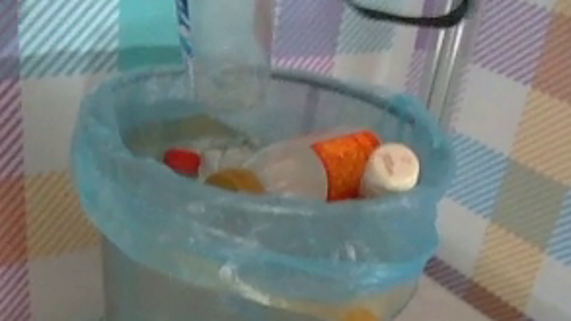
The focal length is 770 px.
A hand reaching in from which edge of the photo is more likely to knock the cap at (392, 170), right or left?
right

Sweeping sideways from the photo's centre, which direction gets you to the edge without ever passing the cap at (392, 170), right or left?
left

